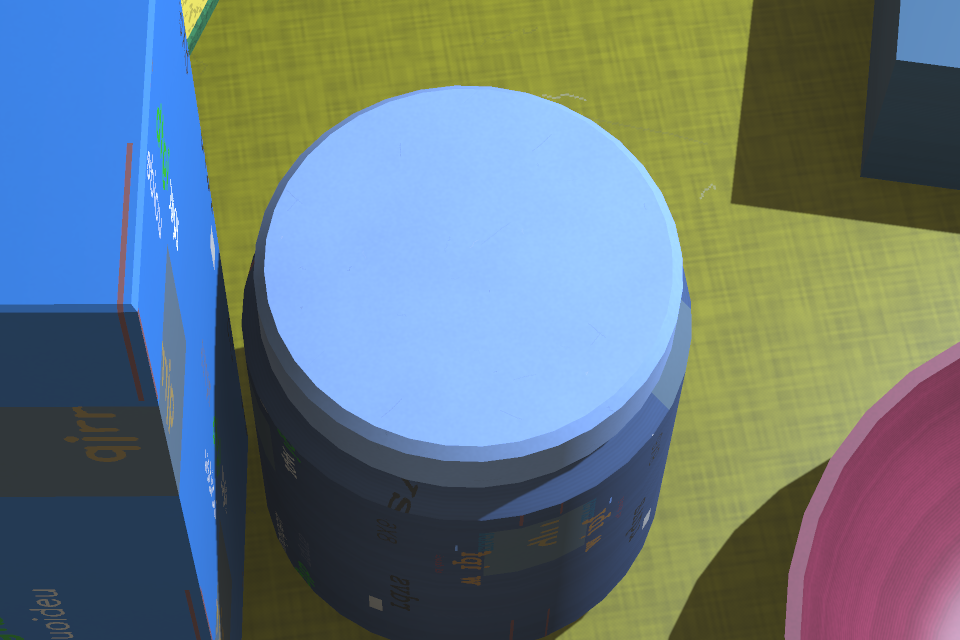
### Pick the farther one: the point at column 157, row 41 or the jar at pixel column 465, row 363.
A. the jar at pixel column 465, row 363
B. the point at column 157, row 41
A

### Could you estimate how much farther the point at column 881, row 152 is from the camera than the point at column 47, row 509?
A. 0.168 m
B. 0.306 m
A

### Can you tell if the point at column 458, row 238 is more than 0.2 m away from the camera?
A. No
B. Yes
B

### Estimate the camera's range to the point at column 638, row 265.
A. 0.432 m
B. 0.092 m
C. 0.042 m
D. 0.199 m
A

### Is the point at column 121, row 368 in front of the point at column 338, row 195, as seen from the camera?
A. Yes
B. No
A

